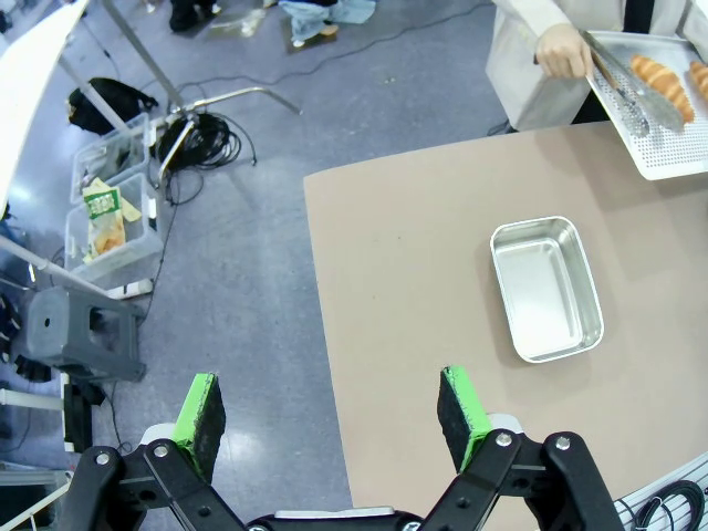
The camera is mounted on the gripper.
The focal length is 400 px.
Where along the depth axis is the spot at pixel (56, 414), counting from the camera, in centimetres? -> 152.3 cm
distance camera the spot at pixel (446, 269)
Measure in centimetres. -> 55.4 cm
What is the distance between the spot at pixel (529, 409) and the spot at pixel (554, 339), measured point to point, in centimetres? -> 10.3 cm
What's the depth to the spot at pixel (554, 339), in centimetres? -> 50.0 cm
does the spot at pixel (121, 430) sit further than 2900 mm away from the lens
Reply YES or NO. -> NO
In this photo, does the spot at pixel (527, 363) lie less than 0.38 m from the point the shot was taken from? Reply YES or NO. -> NO
